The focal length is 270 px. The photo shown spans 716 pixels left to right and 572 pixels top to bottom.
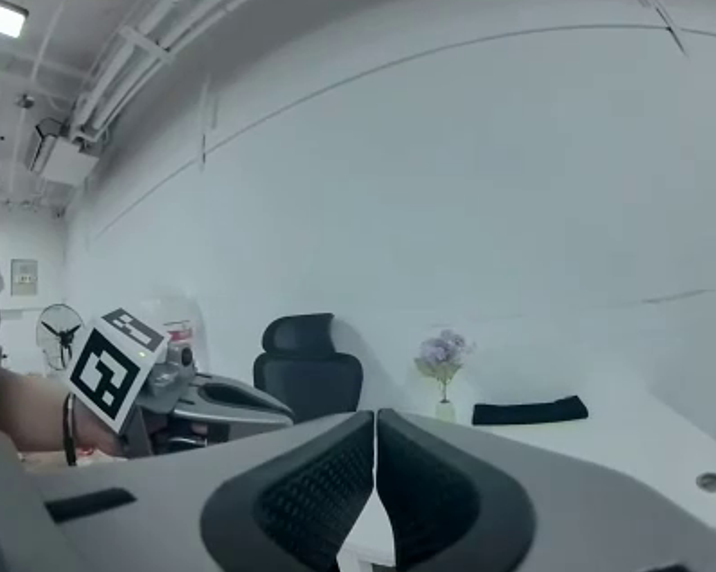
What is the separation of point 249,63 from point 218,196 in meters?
0.830

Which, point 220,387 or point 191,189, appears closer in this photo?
point 220,387

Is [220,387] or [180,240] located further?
[180,240]

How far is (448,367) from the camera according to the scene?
2.196 feet

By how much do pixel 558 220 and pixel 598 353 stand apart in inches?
17.16

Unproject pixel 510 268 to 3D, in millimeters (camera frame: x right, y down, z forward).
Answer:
(472, -53, 768)

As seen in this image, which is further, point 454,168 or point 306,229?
point 306,229

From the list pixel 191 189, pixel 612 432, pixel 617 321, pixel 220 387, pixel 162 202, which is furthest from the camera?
pixel 162 202

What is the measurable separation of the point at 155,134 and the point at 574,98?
2.644 metres

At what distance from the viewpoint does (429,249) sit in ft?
2.890

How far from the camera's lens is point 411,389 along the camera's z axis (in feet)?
3.003

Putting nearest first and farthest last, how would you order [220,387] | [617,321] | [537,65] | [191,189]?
[220,387] → [617,321] → [537,65] → [191,189]

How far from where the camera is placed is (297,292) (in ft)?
3.659

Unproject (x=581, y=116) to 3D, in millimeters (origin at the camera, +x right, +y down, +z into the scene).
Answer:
(726, -566, 634)

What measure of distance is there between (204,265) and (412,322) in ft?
3.807

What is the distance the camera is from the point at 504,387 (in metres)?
0.776

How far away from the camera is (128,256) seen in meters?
1.897

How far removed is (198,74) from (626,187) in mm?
2493

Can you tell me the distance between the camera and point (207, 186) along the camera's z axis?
138.4cm

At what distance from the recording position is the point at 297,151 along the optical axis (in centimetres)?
111.2

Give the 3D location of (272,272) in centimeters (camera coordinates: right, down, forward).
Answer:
(-37.6, -5.9, 117.4)

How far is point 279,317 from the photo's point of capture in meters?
1.164

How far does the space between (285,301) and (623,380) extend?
4.199 ft
